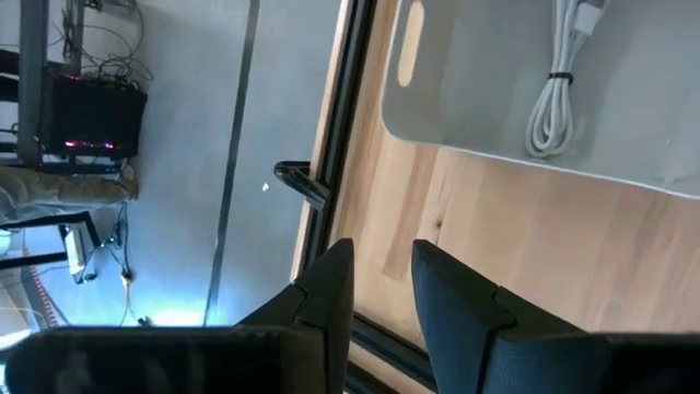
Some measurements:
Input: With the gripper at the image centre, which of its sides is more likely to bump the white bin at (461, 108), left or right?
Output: right
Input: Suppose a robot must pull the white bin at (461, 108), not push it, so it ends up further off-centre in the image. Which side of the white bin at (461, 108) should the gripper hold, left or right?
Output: right
